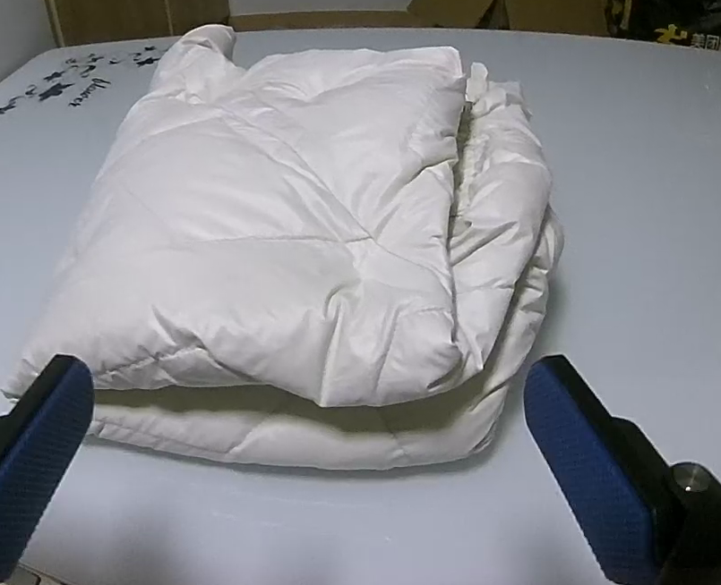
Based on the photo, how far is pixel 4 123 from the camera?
59.6 centimetres

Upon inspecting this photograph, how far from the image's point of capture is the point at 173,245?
0.20m

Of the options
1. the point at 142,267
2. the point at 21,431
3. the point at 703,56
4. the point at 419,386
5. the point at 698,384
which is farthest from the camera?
the point at 703,56

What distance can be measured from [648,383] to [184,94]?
345 millimetres

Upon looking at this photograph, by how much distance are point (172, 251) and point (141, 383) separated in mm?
51

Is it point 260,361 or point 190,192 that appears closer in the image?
point 260,361

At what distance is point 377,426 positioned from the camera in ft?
0.64

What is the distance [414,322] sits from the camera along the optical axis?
155 millimetres

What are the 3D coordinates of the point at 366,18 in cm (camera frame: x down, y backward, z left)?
(-101.8, -186.0, -4.1)

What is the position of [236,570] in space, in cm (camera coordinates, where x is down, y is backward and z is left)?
(11.5, -19.9, 4.6)

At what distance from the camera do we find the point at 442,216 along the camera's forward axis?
0.19 meters

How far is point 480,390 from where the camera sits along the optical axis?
0.19m

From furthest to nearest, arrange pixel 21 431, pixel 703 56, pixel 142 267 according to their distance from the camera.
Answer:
pixel 703 56, pixel 142 267, pixel 21 431

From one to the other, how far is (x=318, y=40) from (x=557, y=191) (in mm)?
402

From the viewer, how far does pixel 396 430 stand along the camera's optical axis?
19.5cm

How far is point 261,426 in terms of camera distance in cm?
20.2

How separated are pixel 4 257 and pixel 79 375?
1.134 ft

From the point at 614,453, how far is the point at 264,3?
2171mm

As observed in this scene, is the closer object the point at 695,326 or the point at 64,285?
the point at 64,285

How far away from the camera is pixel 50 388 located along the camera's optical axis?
0.09 metres

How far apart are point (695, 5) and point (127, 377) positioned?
189.1cm

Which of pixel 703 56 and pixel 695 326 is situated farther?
pixel 703 56

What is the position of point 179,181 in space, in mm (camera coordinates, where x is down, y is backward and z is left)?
(-48, -229, 80)
